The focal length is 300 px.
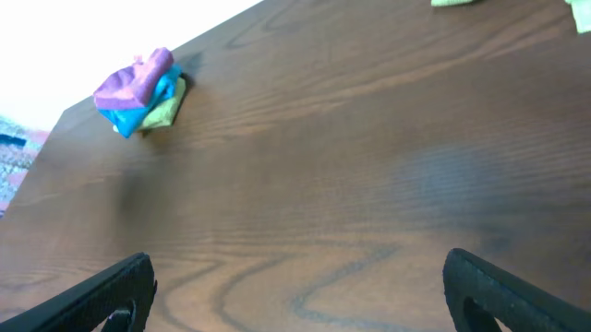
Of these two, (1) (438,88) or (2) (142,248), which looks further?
(2) (142,248)

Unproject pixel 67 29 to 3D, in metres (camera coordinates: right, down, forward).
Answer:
(-0.564, -0.338, 0.743)

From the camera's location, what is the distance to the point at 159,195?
46.8cm

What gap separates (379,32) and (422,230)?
0.268m

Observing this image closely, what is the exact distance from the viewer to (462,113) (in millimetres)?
283

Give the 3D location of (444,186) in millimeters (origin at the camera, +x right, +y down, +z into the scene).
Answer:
(132, 19, 260)

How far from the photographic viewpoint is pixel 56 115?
1020mm

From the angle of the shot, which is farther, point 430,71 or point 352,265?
point 430,71

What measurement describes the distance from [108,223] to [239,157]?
0.279 metres

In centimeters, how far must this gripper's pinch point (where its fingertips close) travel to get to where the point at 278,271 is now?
22.1

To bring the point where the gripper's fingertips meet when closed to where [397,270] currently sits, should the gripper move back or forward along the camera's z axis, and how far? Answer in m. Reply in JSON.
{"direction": "forward", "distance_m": 0.153}

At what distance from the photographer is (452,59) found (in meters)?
0.317

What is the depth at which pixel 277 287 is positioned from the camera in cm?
29.6

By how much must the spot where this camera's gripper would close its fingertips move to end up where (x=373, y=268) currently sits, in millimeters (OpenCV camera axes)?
(70, 55, 163)

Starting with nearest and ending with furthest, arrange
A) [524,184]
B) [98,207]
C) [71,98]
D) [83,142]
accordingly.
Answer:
1. [524,184]
2. [98,207]
3. [83,142]
4. [71,98]

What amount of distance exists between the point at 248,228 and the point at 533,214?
0.265m

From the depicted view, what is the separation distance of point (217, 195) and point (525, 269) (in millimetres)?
329

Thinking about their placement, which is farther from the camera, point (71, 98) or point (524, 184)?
point (71, 98)

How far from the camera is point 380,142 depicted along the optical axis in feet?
1.025

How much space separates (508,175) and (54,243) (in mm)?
726

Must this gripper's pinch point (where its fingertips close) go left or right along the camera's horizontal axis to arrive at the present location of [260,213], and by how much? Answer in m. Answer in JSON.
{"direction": "left", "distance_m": 0.037}

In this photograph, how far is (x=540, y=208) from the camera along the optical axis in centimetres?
21.9

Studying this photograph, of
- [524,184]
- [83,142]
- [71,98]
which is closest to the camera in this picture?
[524,184]

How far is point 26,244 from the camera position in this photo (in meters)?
0.629

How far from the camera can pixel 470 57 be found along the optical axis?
1.003 feet

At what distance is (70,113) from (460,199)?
41.75 inches

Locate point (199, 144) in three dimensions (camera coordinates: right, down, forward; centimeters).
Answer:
(-14.8, -3.2, 47.6)
